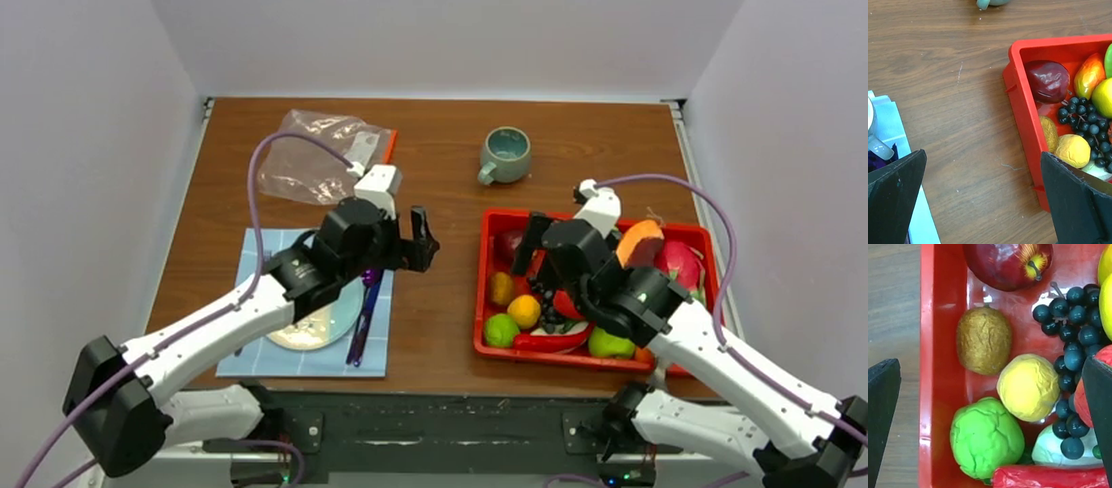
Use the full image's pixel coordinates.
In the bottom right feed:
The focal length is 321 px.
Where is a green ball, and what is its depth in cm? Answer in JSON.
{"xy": [987, 437], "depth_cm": 27.4}
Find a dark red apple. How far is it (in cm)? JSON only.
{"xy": [1007, 250], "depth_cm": 26.8}
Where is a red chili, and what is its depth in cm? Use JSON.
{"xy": [1052, 483], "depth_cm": 24.2}
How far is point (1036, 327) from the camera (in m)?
0.333
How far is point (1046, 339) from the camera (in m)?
0.329
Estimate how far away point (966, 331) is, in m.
0.305
